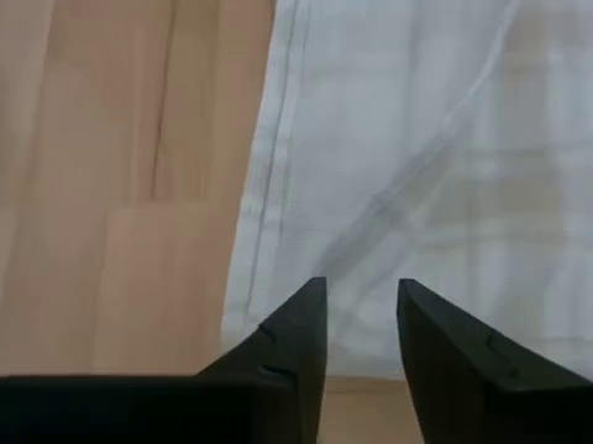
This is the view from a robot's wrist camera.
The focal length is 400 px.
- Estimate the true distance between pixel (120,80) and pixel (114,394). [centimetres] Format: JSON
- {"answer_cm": 20.3}
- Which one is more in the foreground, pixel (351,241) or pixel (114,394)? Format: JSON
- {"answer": "pixel (114,394)"}
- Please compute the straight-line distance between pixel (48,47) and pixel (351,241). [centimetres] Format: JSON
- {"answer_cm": 19.3}
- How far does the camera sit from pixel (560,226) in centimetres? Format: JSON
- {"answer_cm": 14.4}
